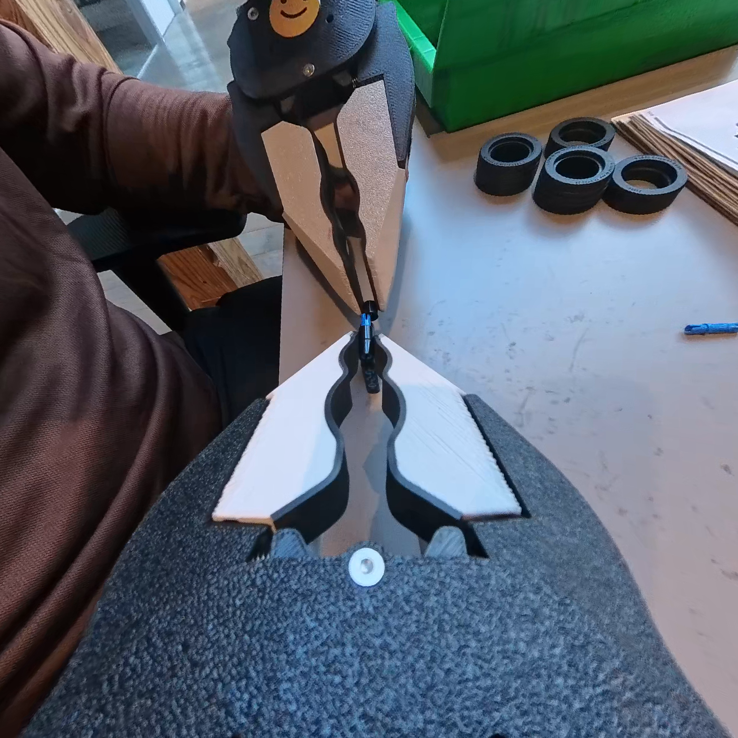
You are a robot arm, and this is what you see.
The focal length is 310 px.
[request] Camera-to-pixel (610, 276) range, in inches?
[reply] About 7.5 inches.
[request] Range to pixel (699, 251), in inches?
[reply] About 7.4 inches.
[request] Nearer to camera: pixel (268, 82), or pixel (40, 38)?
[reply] Pixel (268, 82).
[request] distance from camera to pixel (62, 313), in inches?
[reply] About 8.0 inches.
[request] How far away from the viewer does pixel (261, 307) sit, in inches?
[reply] About 14.1 inches.
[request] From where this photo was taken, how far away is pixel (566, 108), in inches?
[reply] About 10.7 inches.
